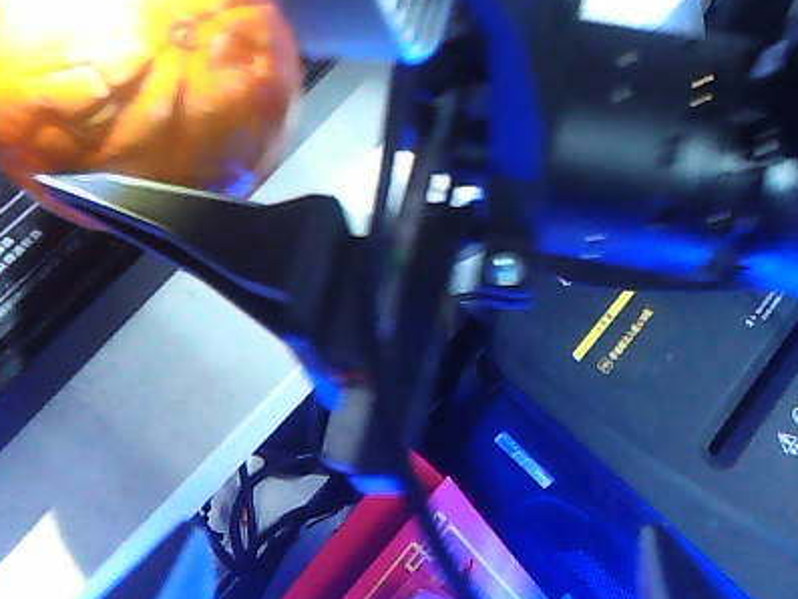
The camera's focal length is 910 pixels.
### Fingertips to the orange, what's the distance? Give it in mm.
146

